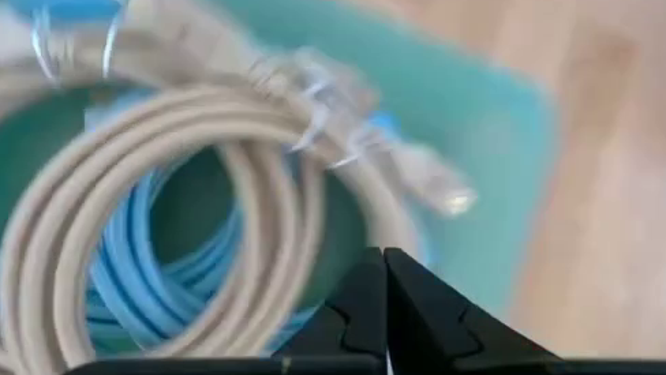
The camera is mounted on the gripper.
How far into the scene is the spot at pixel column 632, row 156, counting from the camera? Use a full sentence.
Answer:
From where the picture was taken, the spot at pixel column 632, row 156 is about 26.6 centimeters away.
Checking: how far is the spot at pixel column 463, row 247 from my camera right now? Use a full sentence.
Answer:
The estimated depth of the spot at pixel column 463, row 247 from the camera is 24.0 centimeters.
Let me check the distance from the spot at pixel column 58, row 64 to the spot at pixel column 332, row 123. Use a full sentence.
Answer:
The vector from the spot at pixel column 58, row 64 to the spot at pixel column 332, row 123 has a length of 10.4 centimeters.
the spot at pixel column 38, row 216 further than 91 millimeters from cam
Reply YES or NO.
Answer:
YES.
